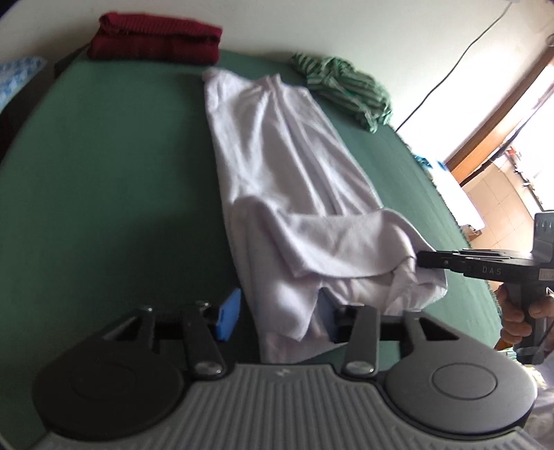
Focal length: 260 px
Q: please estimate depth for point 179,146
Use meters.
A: I'd say 0.259 metres.
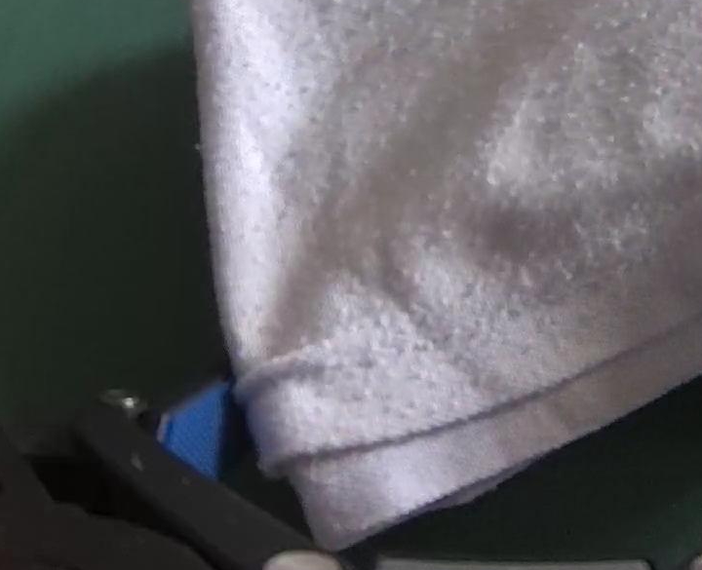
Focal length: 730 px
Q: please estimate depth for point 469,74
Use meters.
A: I'd say 0.143 metres.
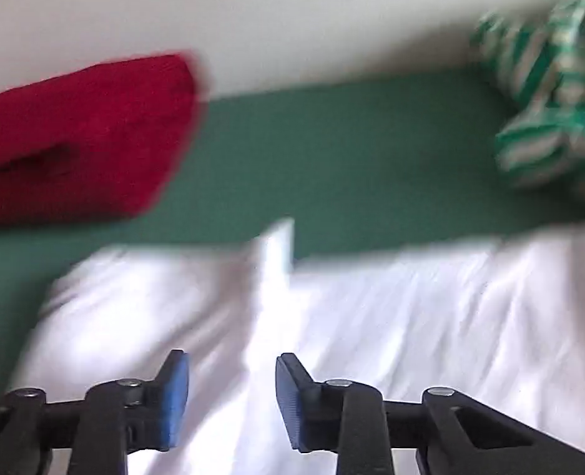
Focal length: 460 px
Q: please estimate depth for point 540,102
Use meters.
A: I'd say 0.276 metres.
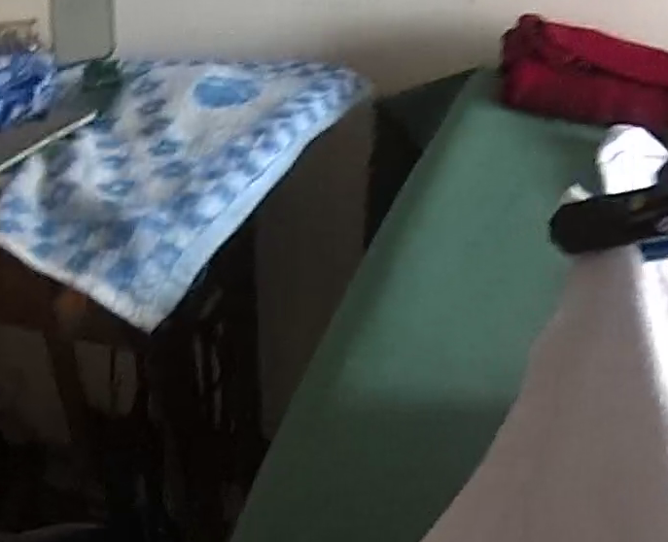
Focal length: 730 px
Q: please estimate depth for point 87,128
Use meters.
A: I'd say 0.652 metres.
